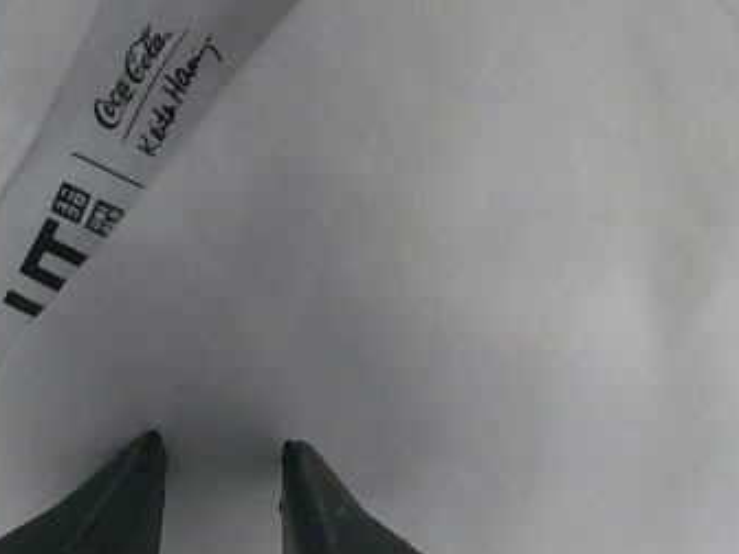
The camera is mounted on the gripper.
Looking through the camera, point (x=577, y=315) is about 16.0 cm away.
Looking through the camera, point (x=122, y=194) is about 12.6 cm away.
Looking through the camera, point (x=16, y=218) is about 12.1 cm away.
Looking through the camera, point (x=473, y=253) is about 15.0 cm away.
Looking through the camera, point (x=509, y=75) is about 14.2 cm away.
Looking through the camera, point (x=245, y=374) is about 14.2 cm away.
